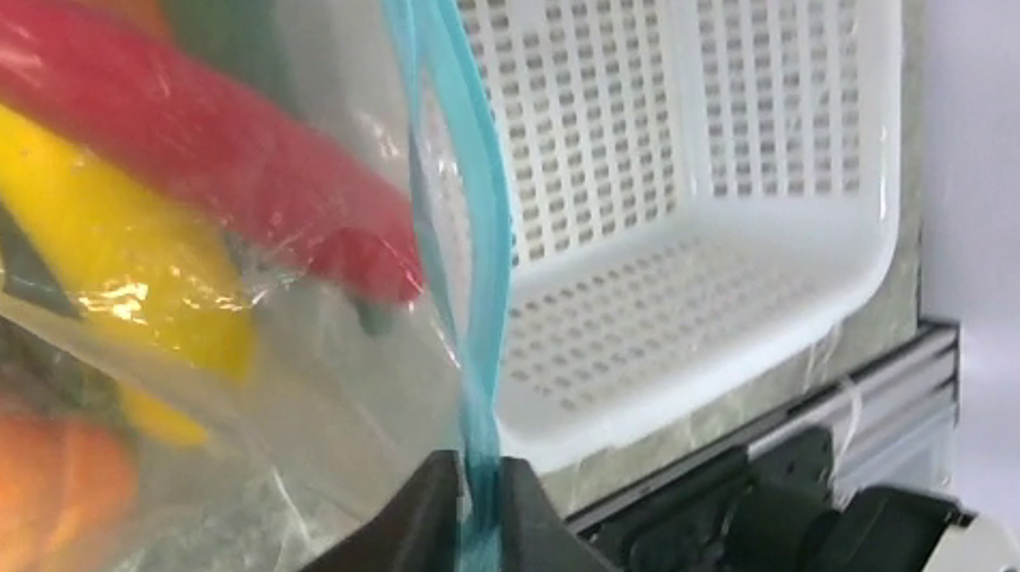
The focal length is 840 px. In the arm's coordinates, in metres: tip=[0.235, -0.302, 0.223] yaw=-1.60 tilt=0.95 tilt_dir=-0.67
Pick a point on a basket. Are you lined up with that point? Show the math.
Basket: at (699, 116)
Spot straight below the gripper: (144, 344)
Error right in the picture: about 0.279 m
Error up in the picture: about 0.102 m
Picture right, in the arm's axes = (cos(yaw), sin(yaw)) = (cos(-1.60), sin(-1.60)) = (-0.029, -1.000)
Picture up, in the arm's axes = (-sin(yaw), cos(yaw)) = (1.000, -0.029)
Move = error right * picture right + error up * picture up = 0.279 * (-0.029, -1.000) + 0.102 * (1.000, -0.029) = (0.094, -0.282) m
New position = tip + move = (0.235, -0.302) + (0.094, -0.282) = (0.329, -0.584) m
Distance to move = sqrt(0.094^2 + (-0.282)^2) = 0.297 m
Lined up (within 0.02 m)? 0.297 >= 0.02, so no
